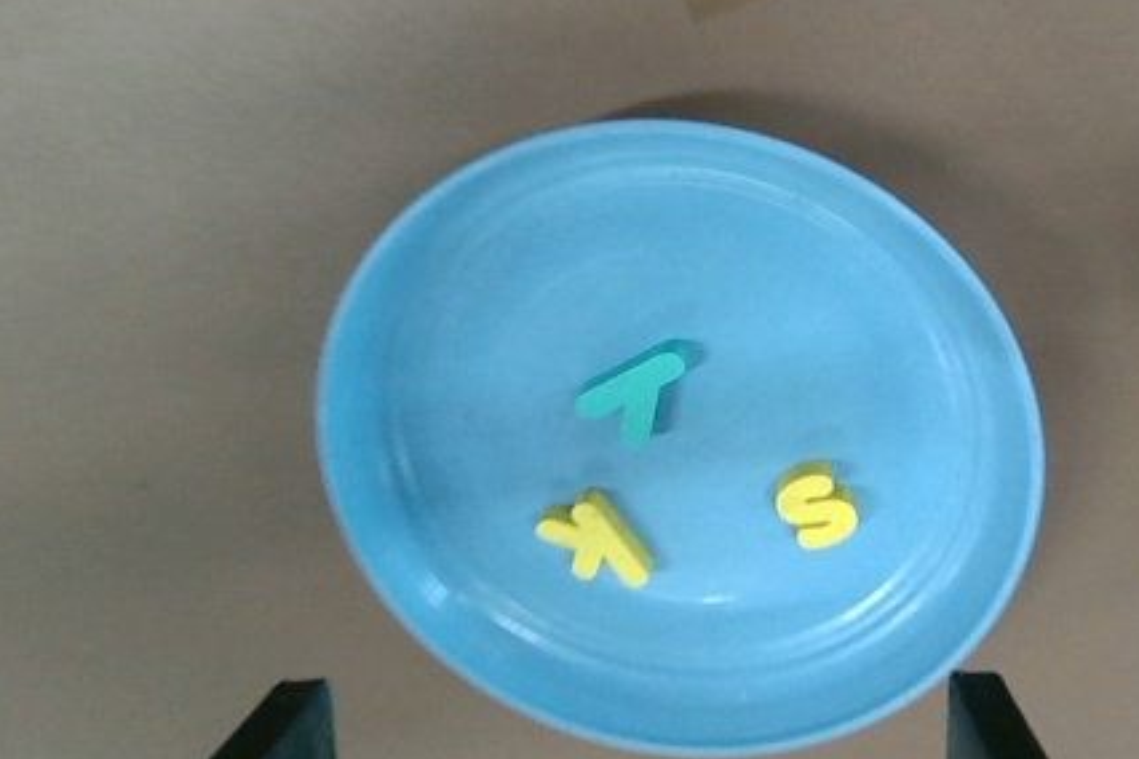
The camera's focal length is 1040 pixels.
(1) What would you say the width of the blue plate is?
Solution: Somewhere near 19.6 cm.
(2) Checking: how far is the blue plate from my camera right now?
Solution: Close to 26.2 cm.
